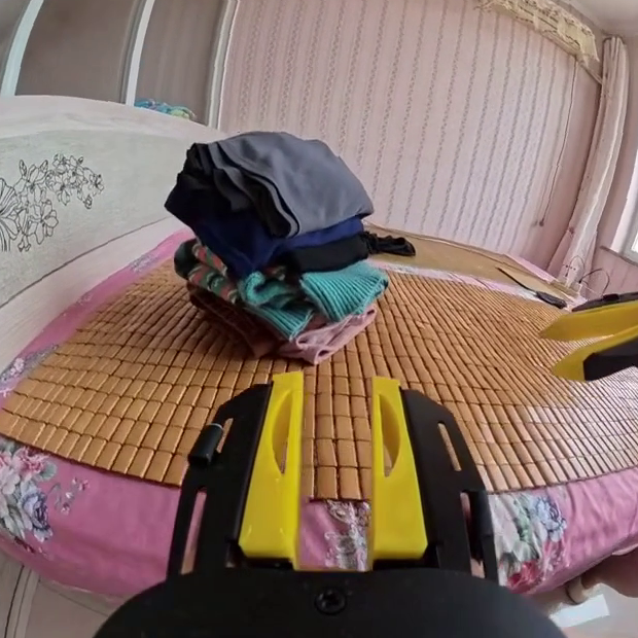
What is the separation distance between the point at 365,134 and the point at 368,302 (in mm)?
1684

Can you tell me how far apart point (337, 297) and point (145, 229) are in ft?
2.719

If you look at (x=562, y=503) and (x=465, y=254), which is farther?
(x=465, y=254)

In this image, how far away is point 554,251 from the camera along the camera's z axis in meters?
1.908

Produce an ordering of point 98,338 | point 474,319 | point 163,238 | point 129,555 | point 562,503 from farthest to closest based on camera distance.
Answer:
point 163,238 → point 474,319 → point 98,338 → point 562,503 → point 129,555

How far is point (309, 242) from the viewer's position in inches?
15.46

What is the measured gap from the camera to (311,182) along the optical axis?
1.369 feet

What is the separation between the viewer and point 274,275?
37.4cm

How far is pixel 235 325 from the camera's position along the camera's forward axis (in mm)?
427

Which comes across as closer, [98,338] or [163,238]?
[98,338]

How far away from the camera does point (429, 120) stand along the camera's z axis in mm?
1583

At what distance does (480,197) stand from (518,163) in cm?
42.1

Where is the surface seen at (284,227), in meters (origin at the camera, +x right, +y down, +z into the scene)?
(-0.043, -0.112, 0.350)

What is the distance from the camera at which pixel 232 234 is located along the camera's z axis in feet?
1.132

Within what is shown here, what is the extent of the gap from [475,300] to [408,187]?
1.270m

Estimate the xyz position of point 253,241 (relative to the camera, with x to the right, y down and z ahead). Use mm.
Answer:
(-79, -94, 342)

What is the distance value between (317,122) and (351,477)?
6.376ft

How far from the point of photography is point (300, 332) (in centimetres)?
42.8

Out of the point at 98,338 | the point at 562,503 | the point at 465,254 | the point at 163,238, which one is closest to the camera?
the point at 562,503

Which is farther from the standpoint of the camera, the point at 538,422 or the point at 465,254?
the point at 465,254

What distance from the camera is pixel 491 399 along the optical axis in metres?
0.400

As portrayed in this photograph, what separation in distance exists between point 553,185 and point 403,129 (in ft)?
4.105

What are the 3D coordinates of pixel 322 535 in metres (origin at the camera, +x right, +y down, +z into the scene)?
(0.000, 0.192, 0.211)
